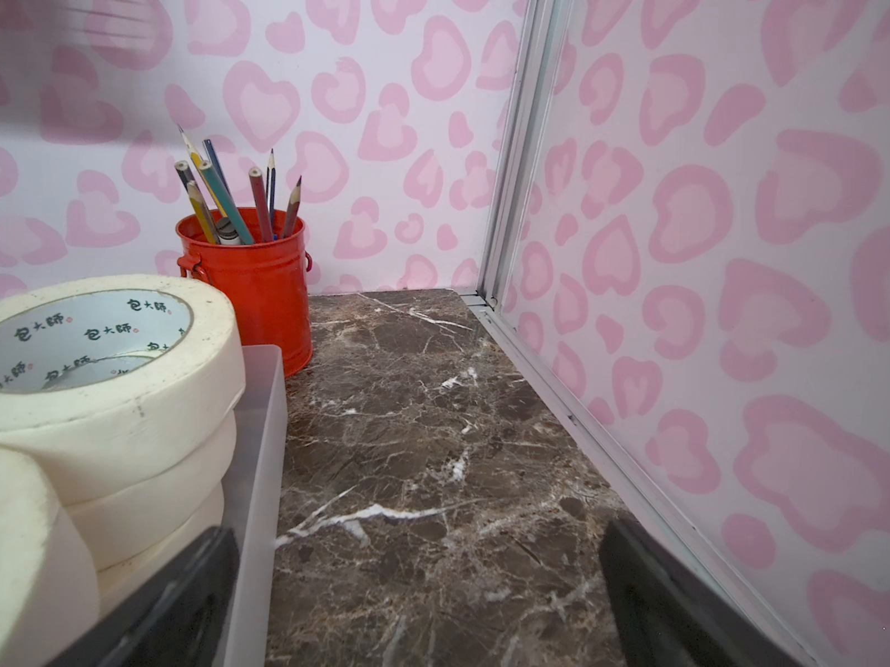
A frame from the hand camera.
Which side of the red cup, left or right, should a spoon go if it must sit between the red cup and the roll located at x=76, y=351 in the picture? -> left
If the roll slid steadily leftward across the picture while the red cup stayed put, would their side-to-side gap shrink at first? -> no
